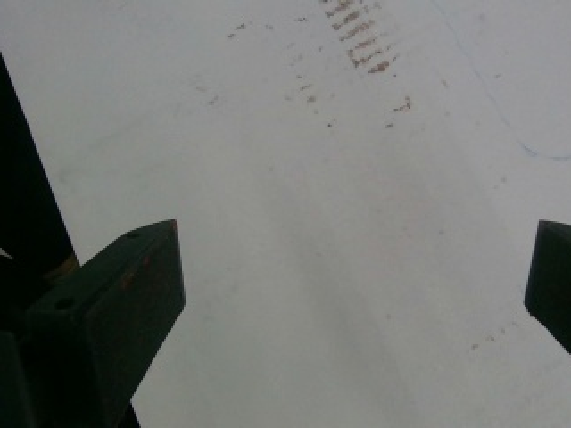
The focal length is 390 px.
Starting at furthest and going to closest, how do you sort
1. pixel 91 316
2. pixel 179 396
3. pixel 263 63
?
pixel 263 63, pixel 179 396, pixel 91 316

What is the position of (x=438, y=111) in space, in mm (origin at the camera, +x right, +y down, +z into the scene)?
(107, -72, 264)

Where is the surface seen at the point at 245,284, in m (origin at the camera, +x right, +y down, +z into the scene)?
(-0.025, 0.045, 0.252)

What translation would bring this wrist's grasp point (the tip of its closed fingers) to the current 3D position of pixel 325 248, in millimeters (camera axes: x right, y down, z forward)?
(9, 16, 141)

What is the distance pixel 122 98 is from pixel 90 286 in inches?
9.56

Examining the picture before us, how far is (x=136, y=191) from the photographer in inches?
10.52

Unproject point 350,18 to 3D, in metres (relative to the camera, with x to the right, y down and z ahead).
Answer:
(0.048, -0.143, 0.280)

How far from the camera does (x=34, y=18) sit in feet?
0.966

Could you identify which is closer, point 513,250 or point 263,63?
point 513,250

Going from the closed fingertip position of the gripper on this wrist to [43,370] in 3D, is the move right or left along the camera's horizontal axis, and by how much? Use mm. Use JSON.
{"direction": "left", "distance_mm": 55}

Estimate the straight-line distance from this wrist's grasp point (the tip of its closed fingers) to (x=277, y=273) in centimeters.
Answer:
14.6

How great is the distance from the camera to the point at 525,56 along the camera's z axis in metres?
0.268

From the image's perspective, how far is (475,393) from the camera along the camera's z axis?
0.755ft

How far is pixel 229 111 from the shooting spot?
0.273 metres

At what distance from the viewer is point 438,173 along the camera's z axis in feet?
0.841

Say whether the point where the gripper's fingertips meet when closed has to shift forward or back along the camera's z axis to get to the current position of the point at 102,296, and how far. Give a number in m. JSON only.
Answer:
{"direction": "back", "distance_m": 0.044}

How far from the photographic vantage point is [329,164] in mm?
262

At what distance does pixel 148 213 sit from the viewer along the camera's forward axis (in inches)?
10.40

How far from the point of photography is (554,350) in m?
0.231

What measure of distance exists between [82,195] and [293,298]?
0.513ft

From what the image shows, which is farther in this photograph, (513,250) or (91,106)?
(91,106)

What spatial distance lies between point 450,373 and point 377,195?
0.122 meters

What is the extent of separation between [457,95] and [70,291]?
10.67 inches

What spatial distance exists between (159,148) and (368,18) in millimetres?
177

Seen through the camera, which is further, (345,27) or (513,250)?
(345,27)

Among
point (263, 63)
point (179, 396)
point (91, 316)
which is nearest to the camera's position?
point (91, 316)

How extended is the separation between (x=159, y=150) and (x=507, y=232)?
0.790 ft
